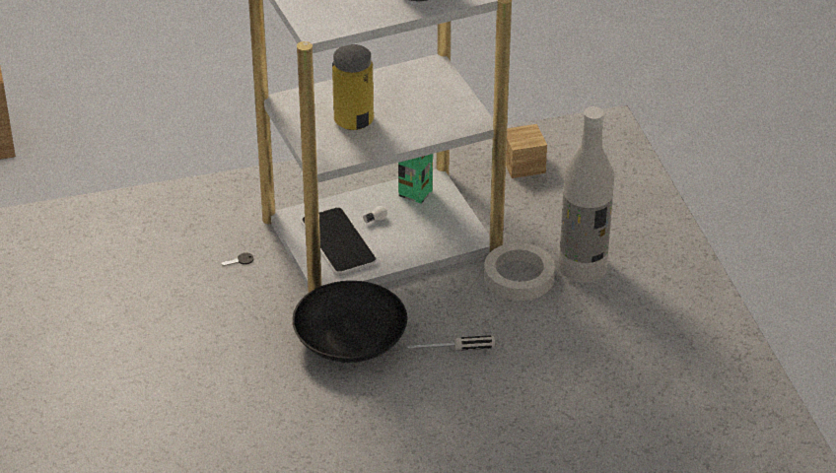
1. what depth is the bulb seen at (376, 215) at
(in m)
About 3.21m from the camera.
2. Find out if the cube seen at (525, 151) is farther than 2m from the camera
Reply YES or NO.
YES.
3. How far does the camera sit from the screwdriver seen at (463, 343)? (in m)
About 3.00m from the camera.
